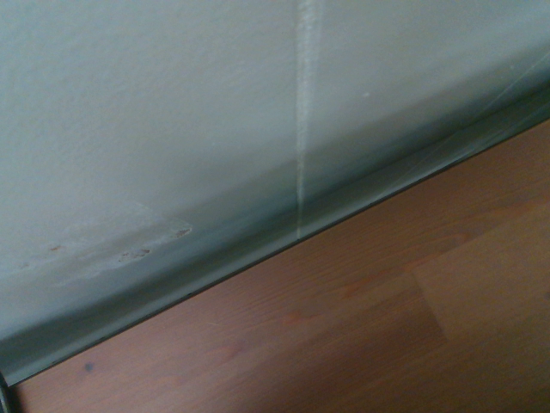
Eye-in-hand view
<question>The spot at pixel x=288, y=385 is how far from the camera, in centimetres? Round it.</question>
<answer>31 centimetres.</answer>
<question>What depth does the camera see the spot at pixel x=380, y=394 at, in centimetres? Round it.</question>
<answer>31 centimetres.</answer>
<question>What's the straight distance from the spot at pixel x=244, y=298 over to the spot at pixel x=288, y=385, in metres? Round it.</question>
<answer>0.06 metres.</answer>
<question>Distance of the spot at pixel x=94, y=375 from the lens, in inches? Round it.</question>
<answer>12 inches.</answer>
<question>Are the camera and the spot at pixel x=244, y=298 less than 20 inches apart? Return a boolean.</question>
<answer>True</answer>
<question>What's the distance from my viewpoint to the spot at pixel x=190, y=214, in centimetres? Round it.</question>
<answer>25 centimetres.</answer>
